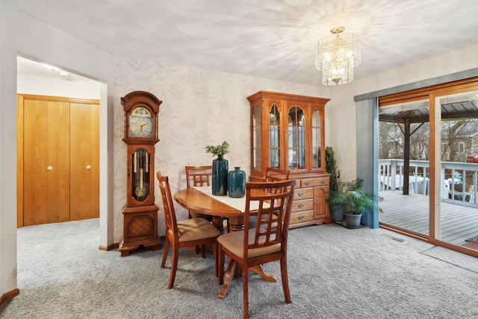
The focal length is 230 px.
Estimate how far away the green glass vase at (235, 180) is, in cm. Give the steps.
Edges: (236, 166), (236, 198)
Real size ≈ 30.6 cm
Apparent size = 198 − 166 = 32 px
Depth = focal length × real size ÷ apparent size = 230 × 30.6 ÷ 32 = 219.9 cm
